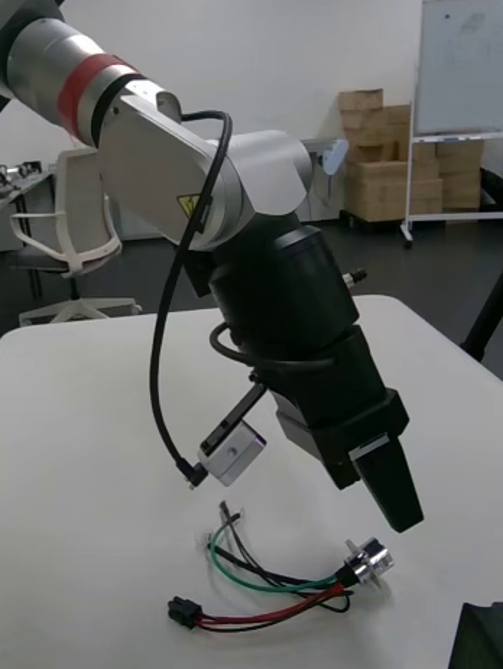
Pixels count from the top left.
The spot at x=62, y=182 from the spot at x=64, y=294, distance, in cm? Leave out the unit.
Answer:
121.0
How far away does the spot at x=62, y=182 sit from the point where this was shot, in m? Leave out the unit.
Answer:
2.700
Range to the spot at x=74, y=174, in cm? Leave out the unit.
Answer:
272.7
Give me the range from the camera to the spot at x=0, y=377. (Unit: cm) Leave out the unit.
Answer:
81.9
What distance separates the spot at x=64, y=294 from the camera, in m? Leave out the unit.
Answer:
3.762
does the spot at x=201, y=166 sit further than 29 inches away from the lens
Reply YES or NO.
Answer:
NO
